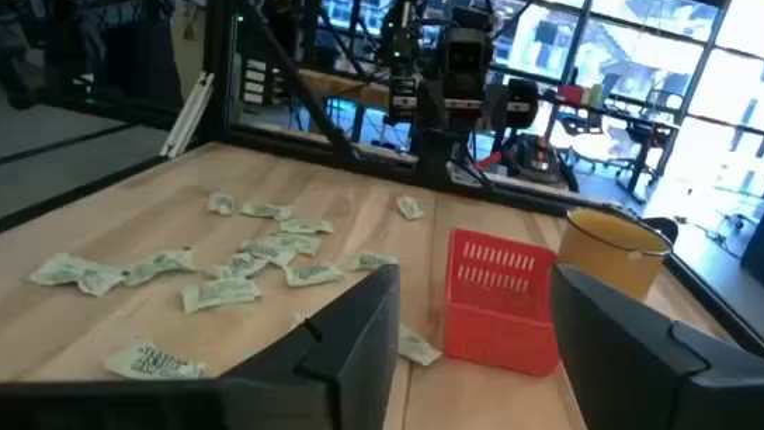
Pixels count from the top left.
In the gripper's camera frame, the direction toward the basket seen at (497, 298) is down.
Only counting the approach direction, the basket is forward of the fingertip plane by 31.2 centimeters.
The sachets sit 36.3 centimeters from the gripper's fingertips.
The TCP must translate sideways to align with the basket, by 4.6 centimeters right.
